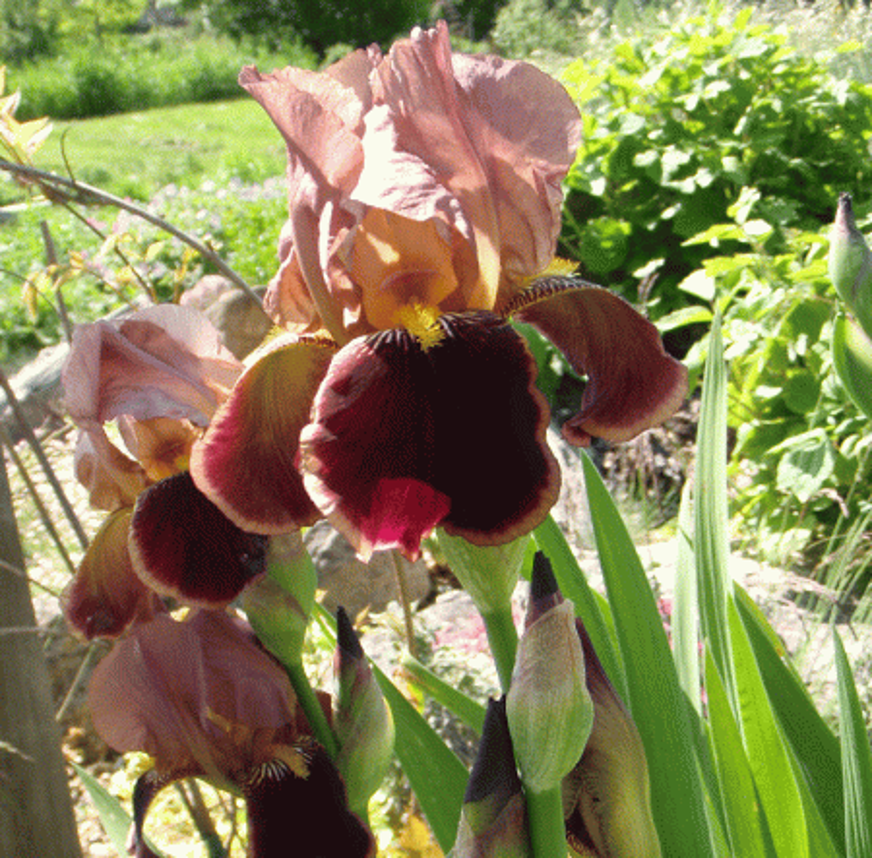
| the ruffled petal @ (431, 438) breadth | 3 inches |
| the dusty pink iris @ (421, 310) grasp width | 4 inches |
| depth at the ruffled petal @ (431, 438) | 16 inches |
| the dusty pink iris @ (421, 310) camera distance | 16 inches |
